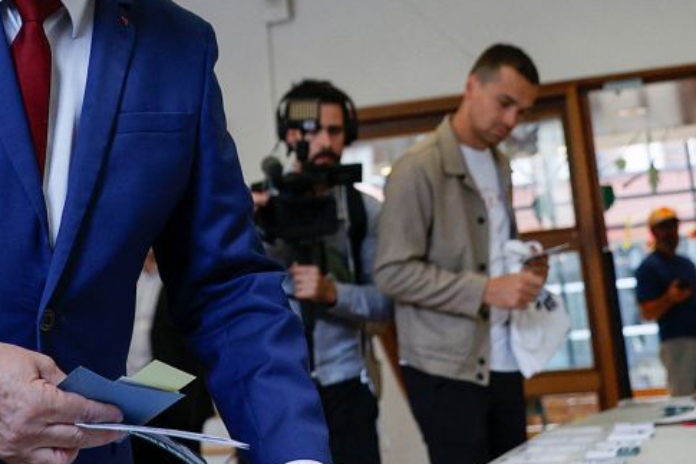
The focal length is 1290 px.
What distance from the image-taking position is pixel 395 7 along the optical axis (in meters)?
6.06

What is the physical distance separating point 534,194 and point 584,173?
32 centimetres

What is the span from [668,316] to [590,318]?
104cm

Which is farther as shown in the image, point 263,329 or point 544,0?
point 544,0

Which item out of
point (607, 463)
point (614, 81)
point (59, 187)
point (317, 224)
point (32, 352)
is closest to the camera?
point (32, 352)

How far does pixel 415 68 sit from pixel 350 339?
310cm

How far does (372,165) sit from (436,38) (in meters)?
0.83

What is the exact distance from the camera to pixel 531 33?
590cm

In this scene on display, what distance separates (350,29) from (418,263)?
314cm

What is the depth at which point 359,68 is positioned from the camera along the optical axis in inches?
240

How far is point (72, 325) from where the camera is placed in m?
1.12

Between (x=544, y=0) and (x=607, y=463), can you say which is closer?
(x=607, y=463)

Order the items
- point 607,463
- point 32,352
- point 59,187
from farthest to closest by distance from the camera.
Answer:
point 607,463
point 59,187
point 32,352

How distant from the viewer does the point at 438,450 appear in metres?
3.17

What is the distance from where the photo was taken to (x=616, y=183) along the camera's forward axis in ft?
21.0

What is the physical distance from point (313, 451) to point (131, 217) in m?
0.27

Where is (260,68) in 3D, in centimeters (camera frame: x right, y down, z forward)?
(-42, -79, 616)

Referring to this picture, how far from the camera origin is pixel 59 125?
3.85 feet

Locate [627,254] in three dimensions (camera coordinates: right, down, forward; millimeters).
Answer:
(1356, 108, 6471)

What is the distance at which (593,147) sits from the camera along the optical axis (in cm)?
587

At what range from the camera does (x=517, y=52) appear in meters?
3.36

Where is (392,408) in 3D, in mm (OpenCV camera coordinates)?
(203, 825, 6128)

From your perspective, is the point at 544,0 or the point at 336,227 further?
the point at 544,0
